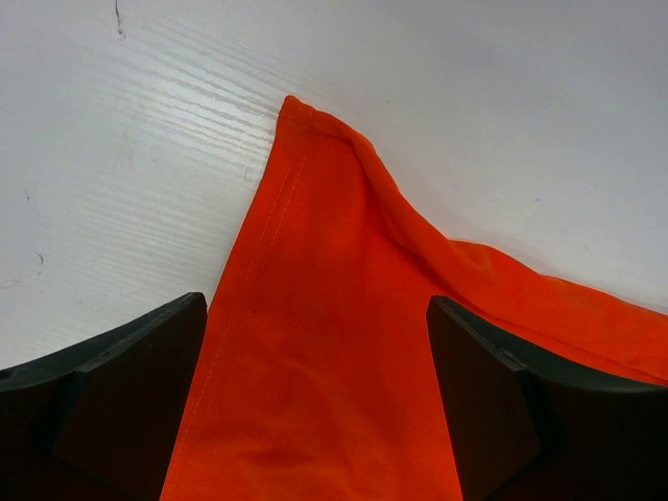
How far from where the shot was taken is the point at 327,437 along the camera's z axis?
0.717ft

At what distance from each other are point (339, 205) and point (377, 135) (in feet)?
0.134

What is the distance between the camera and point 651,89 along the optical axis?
0.234 meters

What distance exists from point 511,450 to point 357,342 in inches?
5.43

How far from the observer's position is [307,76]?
0.198 meters

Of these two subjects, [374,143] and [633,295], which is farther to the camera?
[633,295]

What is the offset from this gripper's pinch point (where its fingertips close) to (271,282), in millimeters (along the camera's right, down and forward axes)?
(-23, -4, 55)

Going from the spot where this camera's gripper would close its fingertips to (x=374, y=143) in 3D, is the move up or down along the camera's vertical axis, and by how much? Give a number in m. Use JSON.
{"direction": "up", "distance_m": 0.075}

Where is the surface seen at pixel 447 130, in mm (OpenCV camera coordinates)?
(62, -66, 214)

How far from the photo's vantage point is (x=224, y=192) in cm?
19.7

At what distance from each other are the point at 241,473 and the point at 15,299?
0.455 ft

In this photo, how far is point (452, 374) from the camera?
0.392ft

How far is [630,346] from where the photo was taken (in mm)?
246

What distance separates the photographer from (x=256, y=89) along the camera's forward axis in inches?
7.64

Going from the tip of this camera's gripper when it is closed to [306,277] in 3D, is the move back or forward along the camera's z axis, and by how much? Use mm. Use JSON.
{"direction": "forward", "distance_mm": 57}

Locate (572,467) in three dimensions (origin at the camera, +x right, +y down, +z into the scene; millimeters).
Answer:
(38, 33, 63)

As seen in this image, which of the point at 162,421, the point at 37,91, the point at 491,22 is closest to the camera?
the point at 162,421

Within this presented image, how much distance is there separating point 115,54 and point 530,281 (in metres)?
0.235

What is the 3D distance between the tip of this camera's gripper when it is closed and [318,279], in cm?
5.9

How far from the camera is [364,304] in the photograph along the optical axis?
21.5 cm

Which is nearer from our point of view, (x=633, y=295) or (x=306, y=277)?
(x=306, y=277)

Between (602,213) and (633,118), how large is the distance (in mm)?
57

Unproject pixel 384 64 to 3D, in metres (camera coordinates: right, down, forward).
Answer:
(0.028, -0.097, 0.204)

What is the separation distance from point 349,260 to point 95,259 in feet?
0.398

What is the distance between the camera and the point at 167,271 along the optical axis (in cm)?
19.6

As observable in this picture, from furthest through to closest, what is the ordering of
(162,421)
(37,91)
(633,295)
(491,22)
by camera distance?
(633,295) → (491,22) → (37,91) → (162,421)
